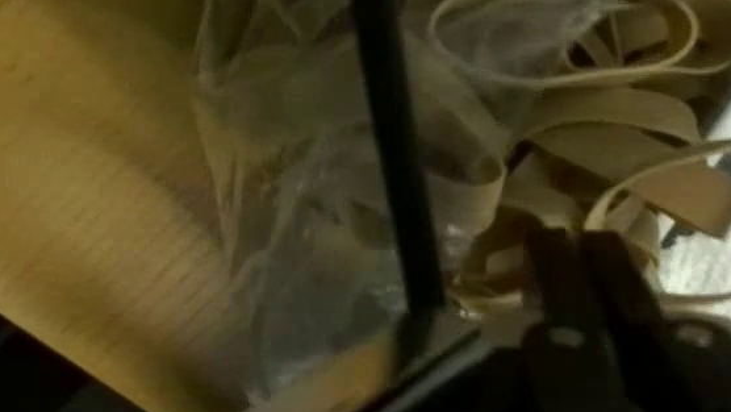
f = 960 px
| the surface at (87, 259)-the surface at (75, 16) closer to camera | The surface at (75, 16). |
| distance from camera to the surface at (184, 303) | 48.6 centimeters. |
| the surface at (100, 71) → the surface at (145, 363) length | 16.1 centimeters. |
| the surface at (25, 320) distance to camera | 50.0 centimeters. |
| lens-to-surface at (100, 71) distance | 42.9 centimeters. |
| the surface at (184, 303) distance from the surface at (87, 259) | 5.1 centimeters. |
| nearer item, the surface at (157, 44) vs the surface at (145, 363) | The surface at (157, 44). |
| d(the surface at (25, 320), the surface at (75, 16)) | 16.9 centimeters. |
